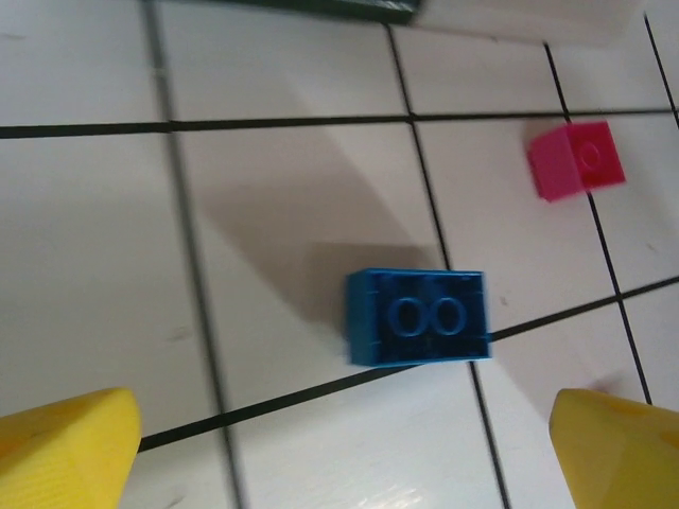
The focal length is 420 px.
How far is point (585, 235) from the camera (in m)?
0.212
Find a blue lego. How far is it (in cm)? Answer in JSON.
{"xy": [408, 317], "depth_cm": 14.2}
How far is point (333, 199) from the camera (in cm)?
16.3
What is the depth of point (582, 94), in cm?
23.2
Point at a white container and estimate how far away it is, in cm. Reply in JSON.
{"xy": [557, 21], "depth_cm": 18.1}
